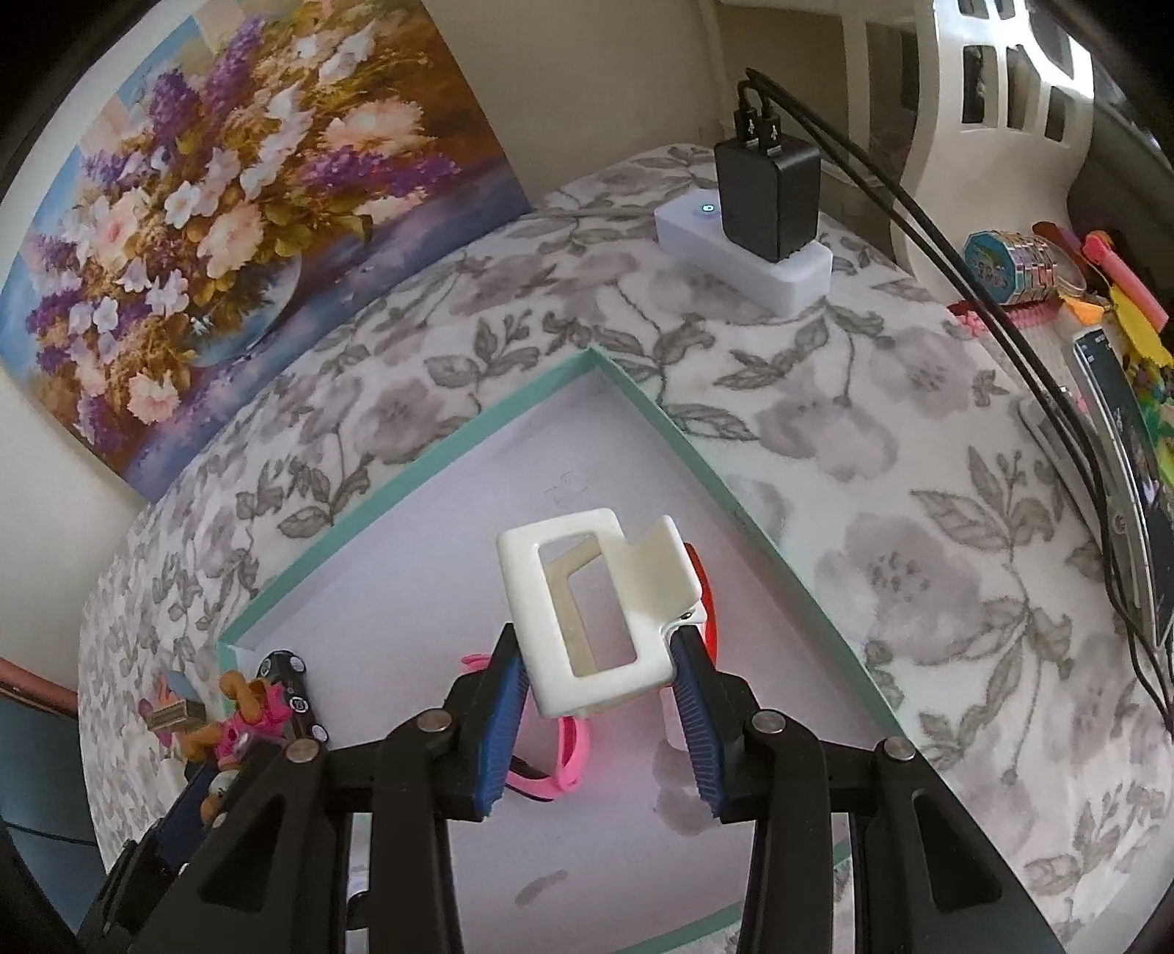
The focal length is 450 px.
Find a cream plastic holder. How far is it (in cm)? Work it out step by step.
Location: (654, 577)
Opposite edges: (515, 630), (701, 583)
Size in pixels = √((701 − 515)² + (630 − 583)²) = 192 px
Physical size ≈ 4.6 cm
Depth = focal length × physical size / size in pixels = 450 × 4.6 / 192 = 10.8 cm
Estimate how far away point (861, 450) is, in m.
0.180
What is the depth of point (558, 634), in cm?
10.7
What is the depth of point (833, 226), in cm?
24.4
